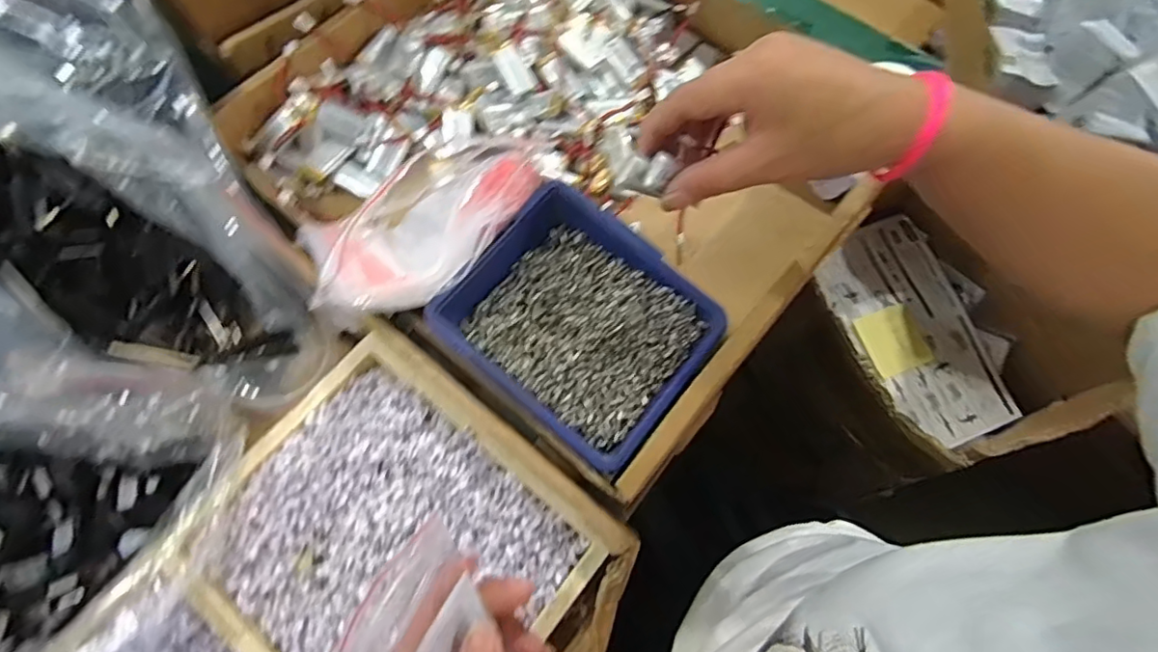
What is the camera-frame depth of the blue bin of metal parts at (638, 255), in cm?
34.3
